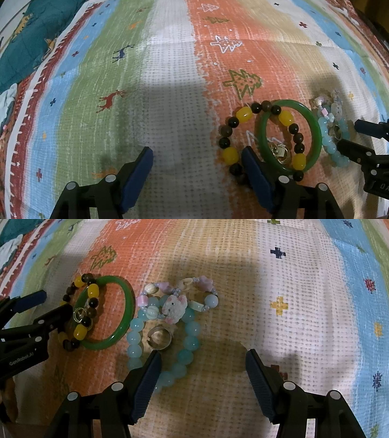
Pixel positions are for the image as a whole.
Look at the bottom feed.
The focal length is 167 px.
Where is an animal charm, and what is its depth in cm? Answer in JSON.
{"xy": [176, 305], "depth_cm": 11.8}
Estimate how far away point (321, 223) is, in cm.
16.7
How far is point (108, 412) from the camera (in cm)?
5.3
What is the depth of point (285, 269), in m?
0.140
